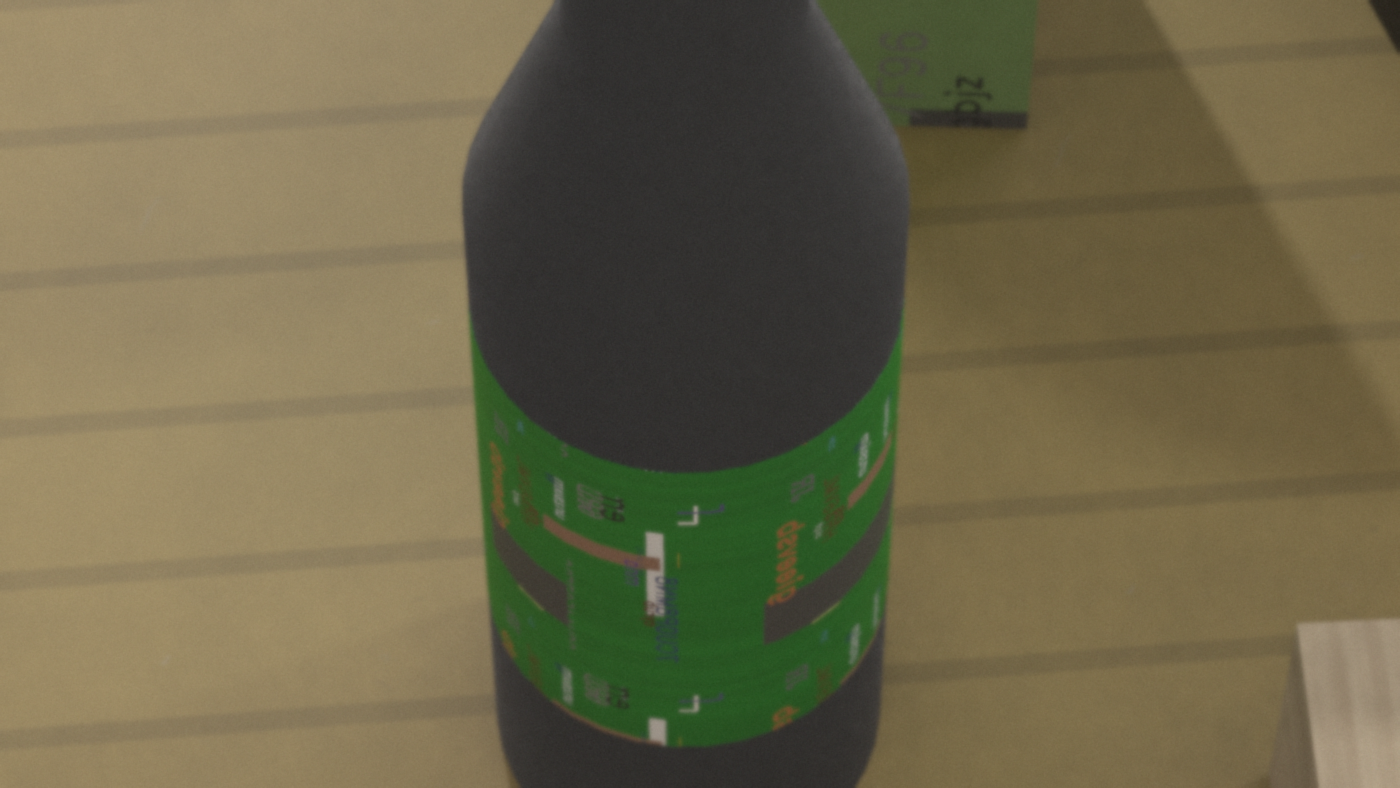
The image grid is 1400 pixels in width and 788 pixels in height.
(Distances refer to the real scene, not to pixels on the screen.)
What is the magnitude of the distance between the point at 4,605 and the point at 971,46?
0.181 meters

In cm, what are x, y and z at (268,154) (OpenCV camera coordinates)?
(-7.2, -4.0, 86.7)

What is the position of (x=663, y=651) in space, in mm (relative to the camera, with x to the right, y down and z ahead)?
(-5, 37, 737)

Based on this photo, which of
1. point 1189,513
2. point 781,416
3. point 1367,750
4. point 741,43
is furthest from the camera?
point 1189,513

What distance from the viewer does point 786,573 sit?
725 millimetres

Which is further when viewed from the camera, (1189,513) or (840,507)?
(1189,513)

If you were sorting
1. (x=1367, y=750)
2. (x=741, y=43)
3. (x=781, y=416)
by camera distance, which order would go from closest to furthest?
(x=741, y=43)
(x=781, y=416)
(x=1367, y=750)

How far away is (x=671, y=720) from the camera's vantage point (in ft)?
2.470

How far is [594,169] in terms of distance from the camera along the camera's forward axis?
0.661 m

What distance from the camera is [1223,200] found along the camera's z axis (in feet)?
2.827

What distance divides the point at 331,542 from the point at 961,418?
104 mm

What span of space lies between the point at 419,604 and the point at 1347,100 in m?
0.182

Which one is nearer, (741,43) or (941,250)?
(741,43)

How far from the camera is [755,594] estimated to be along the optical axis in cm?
72.6

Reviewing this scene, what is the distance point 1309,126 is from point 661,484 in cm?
21.0

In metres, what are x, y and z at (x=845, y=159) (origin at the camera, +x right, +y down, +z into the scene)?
(0.019, -0.030, 0.672)

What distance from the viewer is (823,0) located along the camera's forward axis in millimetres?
841

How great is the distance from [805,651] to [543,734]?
0.050 m

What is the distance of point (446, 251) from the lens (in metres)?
0.856

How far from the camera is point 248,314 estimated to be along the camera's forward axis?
0.849 meters

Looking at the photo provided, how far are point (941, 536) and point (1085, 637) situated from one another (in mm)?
29

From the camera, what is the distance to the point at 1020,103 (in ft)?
2.829

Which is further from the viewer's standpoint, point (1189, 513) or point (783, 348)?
point (1189, 513)
